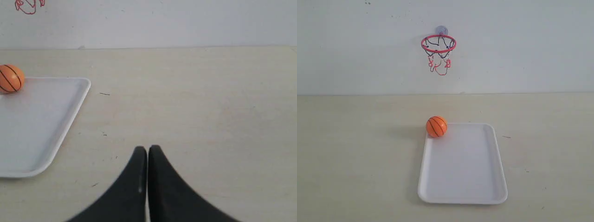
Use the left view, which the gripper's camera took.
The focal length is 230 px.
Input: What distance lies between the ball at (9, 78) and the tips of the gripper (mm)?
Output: ~394mm
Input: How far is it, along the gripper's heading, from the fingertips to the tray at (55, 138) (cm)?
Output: ~19.7cm
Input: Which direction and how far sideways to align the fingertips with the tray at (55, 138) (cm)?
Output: Left by 13.3cm
